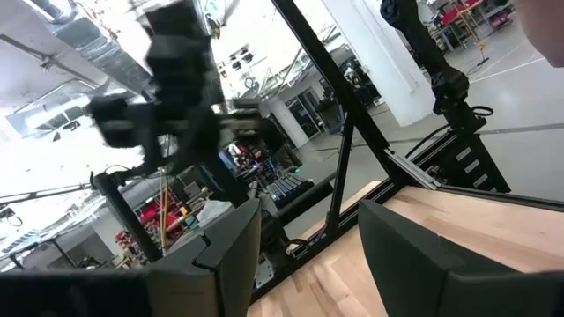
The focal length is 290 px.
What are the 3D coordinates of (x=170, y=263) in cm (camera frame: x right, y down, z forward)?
(-2.4, 2.2, 6.0)

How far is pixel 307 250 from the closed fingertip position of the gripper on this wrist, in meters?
0.624

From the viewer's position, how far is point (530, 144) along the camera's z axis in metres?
2.030

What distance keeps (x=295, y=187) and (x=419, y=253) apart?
100.0 centimetres

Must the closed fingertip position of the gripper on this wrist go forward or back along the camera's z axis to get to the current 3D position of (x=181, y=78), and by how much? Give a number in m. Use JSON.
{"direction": "forward", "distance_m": 0.191}

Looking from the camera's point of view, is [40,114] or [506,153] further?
[40,114]

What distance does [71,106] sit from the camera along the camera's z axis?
3.705 meters

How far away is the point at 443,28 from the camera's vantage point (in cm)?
457.8

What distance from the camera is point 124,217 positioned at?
101.0cm

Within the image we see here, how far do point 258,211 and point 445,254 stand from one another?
0.185 feet

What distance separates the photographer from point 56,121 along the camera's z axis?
3738 mm

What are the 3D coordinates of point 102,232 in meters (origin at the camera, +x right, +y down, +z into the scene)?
(-2.959, 1.150, 4.606)

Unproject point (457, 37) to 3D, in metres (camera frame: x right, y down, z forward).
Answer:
(2.793, -2.000, 4.556)

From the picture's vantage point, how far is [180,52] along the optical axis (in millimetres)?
300

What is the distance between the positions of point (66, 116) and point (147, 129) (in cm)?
444.6

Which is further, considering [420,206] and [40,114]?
[40,114]

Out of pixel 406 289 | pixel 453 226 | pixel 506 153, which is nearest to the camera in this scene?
pixel 406 289

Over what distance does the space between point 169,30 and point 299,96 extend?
500.2 cm

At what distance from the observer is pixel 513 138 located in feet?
7.368

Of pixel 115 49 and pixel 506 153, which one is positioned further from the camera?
pixel 115 49

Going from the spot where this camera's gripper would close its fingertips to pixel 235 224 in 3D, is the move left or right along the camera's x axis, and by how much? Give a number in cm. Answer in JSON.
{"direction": "left", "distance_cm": 2.4}

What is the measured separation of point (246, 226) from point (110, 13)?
3.474 meters

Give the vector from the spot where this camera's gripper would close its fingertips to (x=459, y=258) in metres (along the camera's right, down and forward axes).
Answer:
(0.029, 0.002, -0.047)

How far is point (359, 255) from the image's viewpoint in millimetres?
572

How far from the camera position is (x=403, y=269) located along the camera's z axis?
7.4 cm

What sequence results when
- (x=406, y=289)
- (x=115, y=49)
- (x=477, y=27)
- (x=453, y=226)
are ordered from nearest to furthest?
(x=406, y=289), (x=453, y=226), (x=115, y=49), (x=477, y=27)

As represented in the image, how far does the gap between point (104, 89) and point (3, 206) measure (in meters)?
2.291
